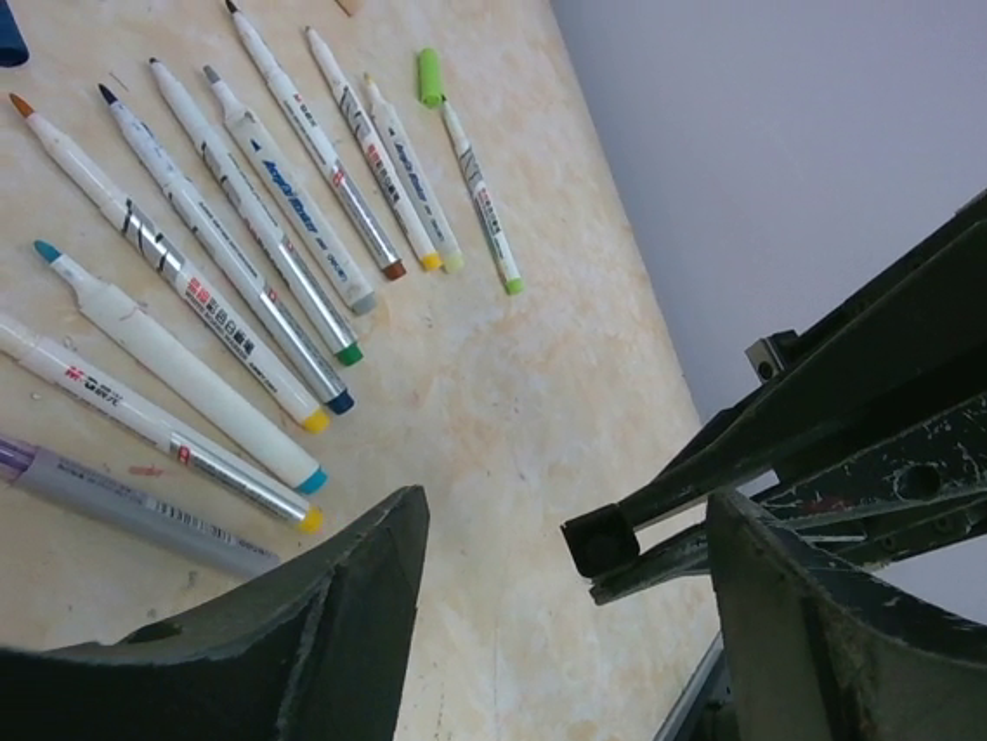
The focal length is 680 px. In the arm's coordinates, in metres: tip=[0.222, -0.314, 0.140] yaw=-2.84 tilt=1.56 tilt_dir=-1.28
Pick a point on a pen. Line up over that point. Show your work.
Pen: at (37, 469)
Where the gripper would land: (222, 628)
Error right in the picture ≈ -0.067 m
Error up in the picture ≈ 0.016 m
Picture right, in the arm's axes = (cos(yaw), sin(yaw)) = (cos(-2.84), sin(-2.84)) = (-0.955, -0.297)
Picture up, in the arm's axes = (-sin(yaw), cos(yaw)) = (0.297, -0.955)
Move = error right × picture right + error up × picture up = -0.067 × (-0.955, -0.297) + 0.016 × (0.297, -0.955) = (0.069, 0.005) m
New position = tip + move = (0.222, -0.314) + (0.069, 0.005) = (0.291, -0.309) m
Distance to move = √(0.069² + 0.005²) = 0.069 m
Lined up to begin with (within 0.02 m)? 0.069 ≥ 0.02, so no
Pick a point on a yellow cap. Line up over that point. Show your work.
Yellow cap: at (318, 420)
Where the gripper would land: (222, 628)
Error right in the picture ≈ 0.004 m
Error up in the picture ≈ 0.079 m
Picture right, in the arm's axes = (cos(yaw), sin(yaw)) = (cos(-2.84), sin(-2.84)) = (-0.955, -0.297)
Picture up, in the arm's axes = (-sin(yaw), cos(yaw)) = (0.297, -0.955)
Move = error right × picture right + error up × picture up = 0.004 × (-0.955, -0.297) + 0.079 × (0.297, -0.955) = (0.020, -0.077) m
New position = tip + move = (0.222, -0.314) + (0.020, -0.077) = (0.242, -0.391) m
Distance to move = √(0.020² + (-0.077)²) = 0.080 m
Lined up to begin with (within 0.02 m)? 0.080 ≥ 0.02, so no
